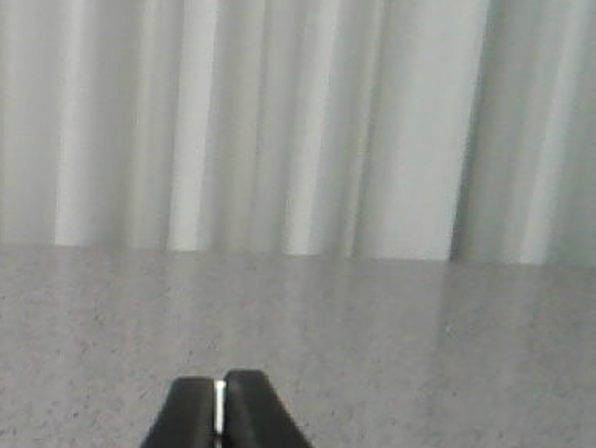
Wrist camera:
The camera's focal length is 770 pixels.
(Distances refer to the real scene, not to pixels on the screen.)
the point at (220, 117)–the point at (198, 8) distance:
0.11 m.
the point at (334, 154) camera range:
0.82 m.
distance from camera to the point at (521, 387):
0.56 m.
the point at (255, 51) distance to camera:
0.79 m.
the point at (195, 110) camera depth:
0.77 m.
